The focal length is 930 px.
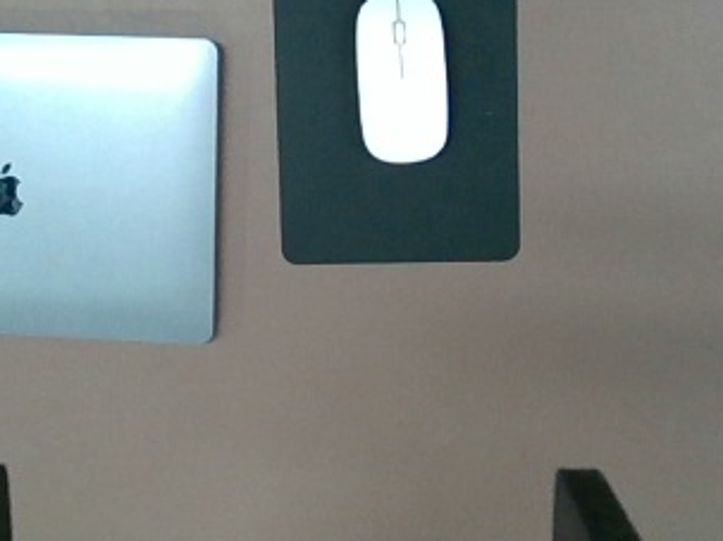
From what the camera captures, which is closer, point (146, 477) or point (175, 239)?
point (175, 239)

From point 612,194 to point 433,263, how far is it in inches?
5.15

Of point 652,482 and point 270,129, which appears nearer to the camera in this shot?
point 270,129

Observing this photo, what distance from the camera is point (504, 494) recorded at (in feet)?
2.226

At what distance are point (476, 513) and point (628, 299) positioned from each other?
0.187 metres

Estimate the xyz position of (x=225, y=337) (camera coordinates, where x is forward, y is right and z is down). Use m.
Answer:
(0.660, -0.096, 0.046)

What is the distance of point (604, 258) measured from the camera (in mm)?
642

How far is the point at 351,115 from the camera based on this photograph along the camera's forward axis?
0.625 metres

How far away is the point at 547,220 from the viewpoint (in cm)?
63.8

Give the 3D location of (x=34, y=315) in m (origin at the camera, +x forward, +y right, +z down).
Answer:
(0.654, -0.231, 0.031)

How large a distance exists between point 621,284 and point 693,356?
7.1 centimetres

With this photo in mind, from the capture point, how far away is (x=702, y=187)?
2.068ft

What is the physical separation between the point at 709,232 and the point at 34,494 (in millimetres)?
515

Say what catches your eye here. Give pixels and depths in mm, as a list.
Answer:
- mouse (402, 77): 600 mm

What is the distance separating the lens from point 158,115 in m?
0.619

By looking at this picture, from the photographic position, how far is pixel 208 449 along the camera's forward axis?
677 millimetres

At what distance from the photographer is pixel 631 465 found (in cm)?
67.2
